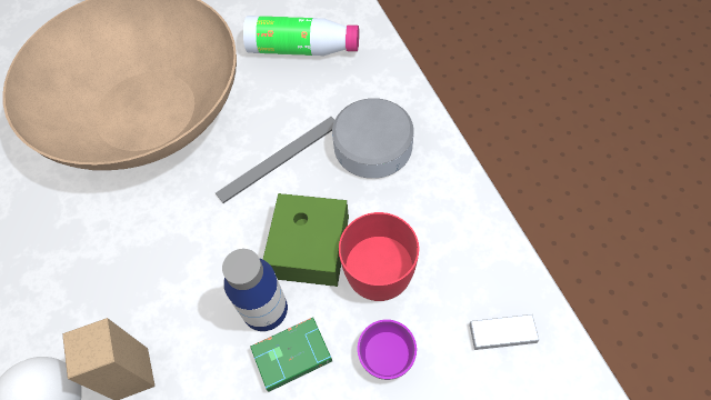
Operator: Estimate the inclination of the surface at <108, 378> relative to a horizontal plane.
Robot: 90°.
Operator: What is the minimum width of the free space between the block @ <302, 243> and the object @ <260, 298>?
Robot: 9 mm.
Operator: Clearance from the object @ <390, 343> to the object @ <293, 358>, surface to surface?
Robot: 23 mm.
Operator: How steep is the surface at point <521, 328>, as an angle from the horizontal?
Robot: 0°.
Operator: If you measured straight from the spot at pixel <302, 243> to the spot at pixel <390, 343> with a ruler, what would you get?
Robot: 120 mm.
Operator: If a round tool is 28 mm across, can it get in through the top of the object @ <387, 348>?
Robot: Yep.
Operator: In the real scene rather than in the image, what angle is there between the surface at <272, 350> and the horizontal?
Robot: 0°.
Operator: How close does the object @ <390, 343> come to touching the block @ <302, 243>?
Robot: 53 mm.
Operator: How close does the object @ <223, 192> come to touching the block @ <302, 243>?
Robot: 47 mm.
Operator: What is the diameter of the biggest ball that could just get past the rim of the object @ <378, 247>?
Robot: 68 mm.
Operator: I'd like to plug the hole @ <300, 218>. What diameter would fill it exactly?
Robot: 14 mm.
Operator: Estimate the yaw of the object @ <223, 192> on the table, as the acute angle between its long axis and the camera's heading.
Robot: 55°.
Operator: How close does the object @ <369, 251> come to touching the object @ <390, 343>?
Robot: 21 mm.
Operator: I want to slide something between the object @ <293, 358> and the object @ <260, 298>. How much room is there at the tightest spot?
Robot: 10 mm.
